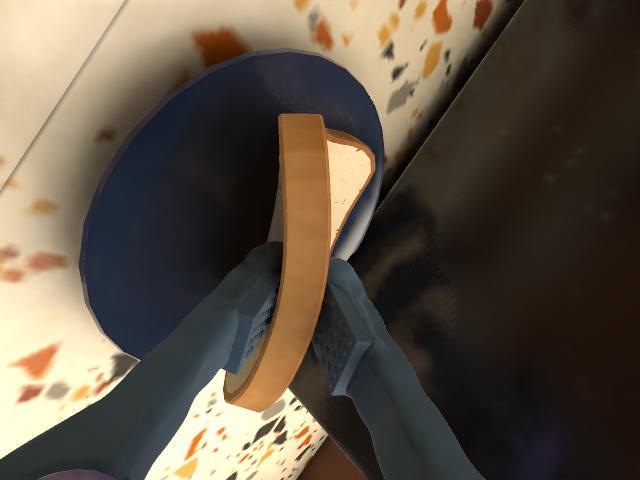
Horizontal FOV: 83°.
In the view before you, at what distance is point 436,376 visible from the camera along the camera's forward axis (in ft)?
0.611

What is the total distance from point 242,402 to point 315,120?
9.6 cm

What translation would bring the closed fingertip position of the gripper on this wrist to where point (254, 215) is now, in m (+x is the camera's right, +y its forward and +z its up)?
(-0.022, 0.032, 0.027)

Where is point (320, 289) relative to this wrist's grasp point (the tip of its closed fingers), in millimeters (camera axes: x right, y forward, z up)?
(8, -32, 2)

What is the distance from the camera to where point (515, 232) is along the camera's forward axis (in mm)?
189

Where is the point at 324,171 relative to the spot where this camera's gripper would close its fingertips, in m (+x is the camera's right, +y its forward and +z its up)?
(0.009, -0.038, 0.034)

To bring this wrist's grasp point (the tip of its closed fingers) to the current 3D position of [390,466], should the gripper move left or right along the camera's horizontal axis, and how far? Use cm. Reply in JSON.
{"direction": "right", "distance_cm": 2.4}

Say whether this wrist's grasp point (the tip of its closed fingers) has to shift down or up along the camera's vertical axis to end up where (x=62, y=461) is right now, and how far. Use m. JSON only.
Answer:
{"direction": "down", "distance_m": 0.016}

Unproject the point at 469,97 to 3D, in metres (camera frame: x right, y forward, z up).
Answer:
(0.093, 0.223, 0.089)

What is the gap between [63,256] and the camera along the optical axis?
12.9 cm

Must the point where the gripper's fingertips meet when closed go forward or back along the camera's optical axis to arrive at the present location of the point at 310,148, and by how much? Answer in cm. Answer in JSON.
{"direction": "back", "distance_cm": 3.8}

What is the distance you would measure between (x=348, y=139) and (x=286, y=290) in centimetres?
8.7

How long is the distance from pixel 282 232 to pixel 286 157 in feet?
0.130

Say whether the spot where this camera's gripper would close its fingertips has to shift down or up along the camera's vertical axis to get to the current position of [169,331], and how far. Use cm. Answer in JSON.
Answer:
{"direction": "down", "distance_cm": 2.5}

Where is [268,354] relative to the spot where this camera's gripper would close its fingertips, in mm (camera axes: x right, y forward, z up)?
(-8, -24, -20)

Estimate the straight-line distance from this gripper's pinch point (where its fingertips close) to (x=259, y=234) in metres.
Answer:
0.050

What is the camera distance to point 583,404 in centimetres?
15.6

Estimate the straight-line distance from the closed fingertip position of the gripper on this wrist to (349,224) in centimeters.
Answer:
9.0

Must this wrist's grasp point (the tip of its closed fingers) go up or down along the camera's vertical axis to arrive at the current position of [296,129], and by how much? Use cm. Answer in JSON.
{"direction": "up", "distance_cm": 4.6}

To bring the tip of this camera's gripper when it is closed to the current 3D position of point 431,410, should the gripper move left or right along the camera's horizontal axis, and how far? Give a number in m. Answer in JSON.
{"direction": "right", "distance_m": 0.034}
